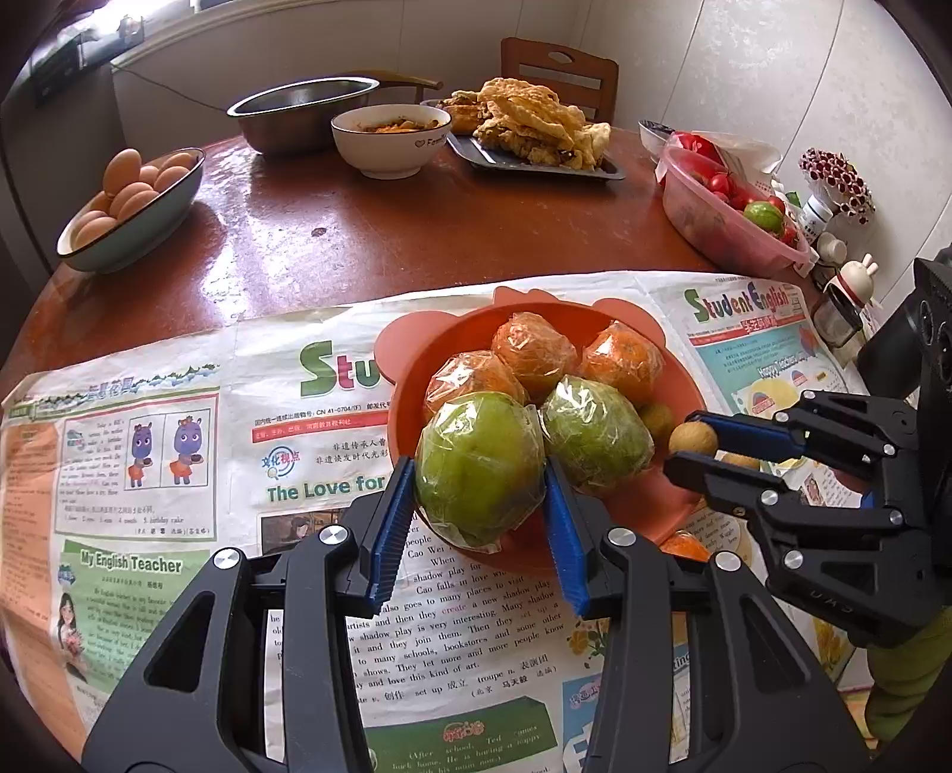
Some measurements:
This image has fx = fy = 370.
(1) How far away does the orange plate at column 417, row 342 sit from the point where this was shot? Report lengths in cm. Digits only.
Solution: 17
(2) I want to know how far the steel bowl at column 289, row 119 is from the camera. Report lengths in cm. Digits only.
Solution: 27
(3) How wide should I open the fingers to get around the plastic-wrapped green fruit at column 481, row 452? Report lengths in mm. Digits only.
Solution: 38
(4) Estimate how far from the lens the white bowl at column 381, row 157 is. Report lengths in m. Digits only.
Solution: 0.27
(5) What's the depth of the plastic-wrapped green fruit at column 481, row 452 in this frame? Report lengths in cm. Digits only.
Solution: 10
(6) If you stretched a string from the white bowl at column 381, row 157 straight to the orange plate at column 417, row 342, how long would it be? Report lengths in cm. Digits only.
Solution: 21
